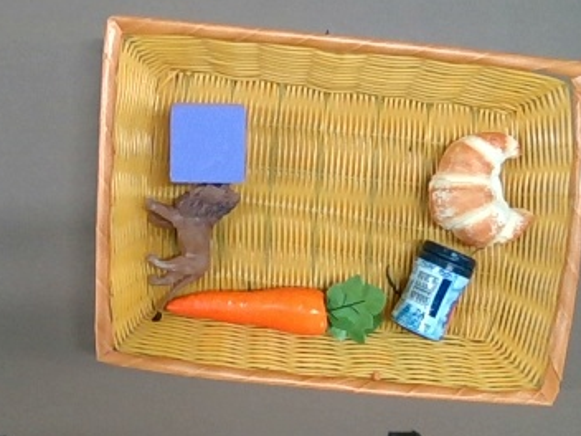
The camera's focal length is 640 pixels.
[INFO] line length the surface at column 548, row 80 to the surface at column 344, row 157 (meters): 0.178
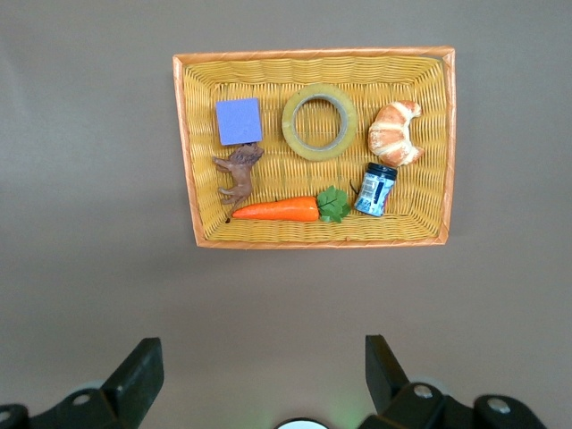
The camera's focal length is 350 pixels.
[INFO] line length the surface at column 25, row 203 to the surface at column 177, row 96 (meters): 0.352
